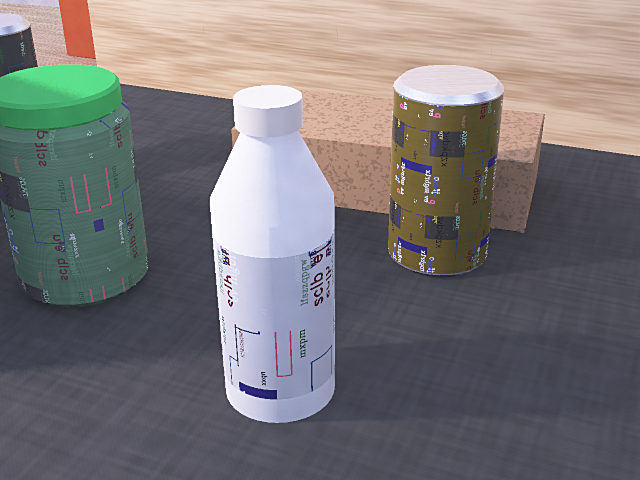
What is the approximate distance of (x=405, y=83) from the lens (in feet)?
1.606

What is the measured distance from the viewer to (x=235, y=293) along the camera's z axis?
1.250ft

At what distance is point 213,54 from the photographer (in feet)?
2.949

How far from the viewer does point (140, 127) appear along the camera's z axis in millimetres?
765

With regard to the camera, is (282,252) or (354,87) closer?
(282,252)

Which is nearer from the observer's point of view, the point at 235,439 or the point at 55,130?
the point at 235,439

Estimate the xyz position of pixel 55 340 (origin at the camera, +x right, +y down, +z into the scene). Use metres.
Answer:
(-0.152, 0.058, 0.474)

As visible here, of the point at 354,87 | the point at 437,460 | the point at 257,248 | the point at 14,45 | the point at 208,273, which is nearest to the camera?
the point at 257,248

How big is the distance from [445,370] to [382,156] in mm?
192

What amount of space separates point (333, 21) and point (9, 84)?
1.393 ft

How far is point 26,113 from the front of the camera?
440mm

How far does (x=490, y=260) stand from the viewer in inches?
21.56

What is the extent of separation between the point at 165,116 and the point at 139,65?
185 millimetres

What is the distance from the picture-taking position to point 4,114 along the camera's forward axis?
44.5 cm

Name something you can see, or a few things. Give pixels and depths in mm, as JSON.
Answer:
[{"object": "bottle", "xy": [274, 263], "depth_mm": 366}, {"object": "jar", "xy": [70, 185], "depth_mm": 460}]

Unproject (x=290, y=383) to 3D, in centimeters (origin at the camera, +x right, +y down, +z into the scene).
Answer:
(-1.4, 7.0, 40.0)

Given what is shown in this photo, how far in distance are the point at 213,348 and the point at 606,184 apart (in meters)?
0.354

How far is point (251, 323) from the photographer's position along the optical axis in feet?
1.261
